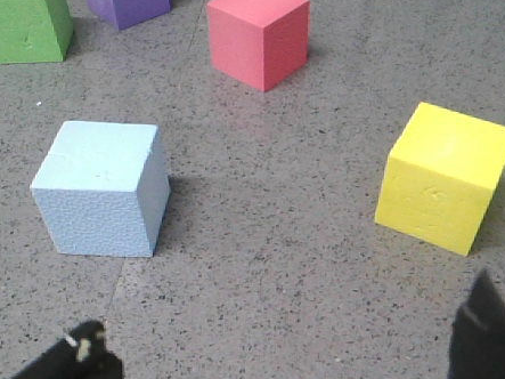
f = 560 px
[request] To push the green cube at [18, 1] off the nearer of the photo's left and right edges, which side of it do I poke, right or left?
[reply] right
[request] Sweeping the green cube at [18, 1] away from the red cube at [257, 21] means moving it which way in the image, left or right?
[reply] left
